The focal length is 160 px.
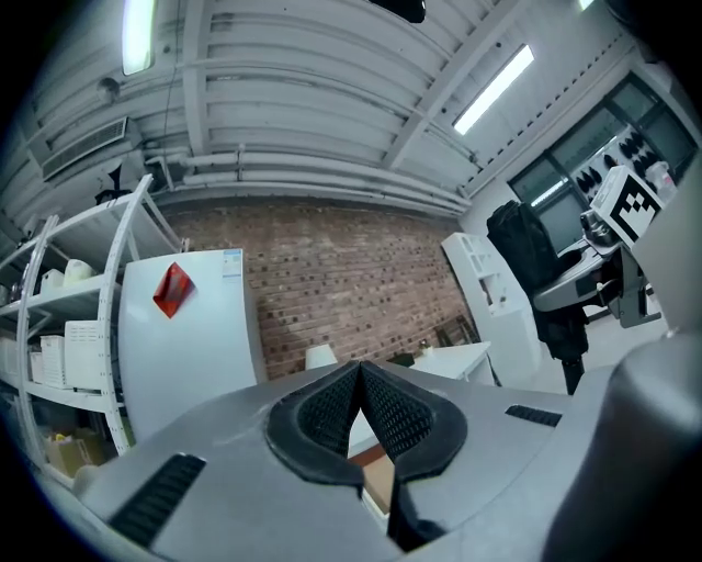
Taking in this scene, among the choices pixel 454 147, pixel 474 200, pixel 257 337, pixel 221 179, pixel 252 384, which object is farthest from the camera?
pixel 474 200

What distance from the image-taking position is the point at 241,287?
1.652 ft

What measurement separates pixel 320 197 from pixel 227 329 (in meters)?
1.578

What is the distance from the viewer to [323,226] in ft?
4.879

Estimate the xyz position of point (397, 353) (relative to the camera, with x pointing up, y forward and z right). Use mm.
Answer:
(-607, 1292, 352)

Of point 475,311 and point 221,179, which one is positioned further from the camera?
point 475,311

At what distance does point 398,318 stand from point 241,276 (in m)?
1.252

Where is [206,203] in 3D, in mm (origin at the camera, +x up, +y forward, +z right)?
(686, 1109, -1316)

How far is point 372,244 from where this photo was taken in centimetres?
163.8

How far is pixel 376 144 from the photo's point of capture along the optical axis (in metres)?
1.509

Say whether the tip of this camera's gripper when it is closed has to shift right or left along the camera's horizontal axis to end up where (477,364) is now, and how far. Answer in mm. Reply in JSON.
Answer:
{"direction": "right", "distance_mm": 839}

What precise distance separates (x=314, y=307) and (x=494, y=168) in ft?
11.013

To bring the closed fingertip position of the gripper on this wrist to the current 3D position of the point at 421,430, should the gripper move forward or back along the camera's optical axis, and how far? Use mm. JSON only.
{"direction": "back", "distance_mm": 55}

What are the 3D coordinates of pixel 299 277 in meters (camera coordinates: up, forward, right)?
(0.028, 1.222, -0.417)

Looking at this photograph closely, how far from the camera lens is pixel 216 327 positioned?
42.0cm

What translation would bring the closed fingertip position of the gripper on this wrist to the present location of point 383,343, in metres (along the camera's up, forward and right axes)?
(-0.449, 1.174, 0.219)

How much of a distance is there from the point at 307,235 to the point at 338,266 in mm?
383

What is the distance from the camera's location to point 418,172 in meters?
1.997

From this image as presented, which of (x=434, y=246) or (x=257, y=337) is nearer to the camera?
(x=257, y=337)

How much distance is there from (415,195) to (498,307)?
6.465 ft

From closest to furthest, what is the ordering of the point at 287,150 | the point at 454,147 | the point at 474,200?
the point at 287,150, the point at 454,147, the point at 474,200

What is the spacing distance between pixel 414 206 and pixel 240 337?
246.7 centimetres

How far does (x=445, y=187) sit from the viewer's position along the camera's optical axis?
7.843 feet

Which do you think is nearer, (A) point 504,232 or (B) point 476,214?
(A) point 504,232

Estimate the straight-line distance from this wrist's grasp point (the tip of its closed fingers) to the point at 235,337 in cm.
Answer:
51.7

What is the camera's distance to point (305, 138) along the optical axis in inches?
49.81

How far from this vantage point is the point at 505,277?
2.022m
